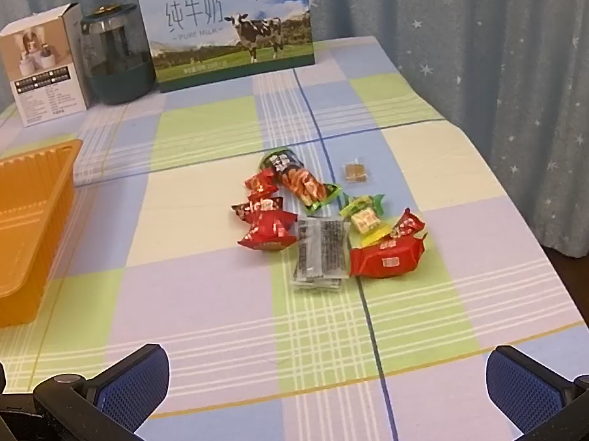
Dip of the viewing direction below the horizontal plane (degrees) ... 38
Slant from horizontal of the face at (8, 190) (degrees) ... 77
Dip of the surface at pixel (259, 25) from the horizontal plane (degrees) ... 88
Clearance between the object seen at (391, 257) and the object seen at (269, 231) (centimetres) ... 5.3
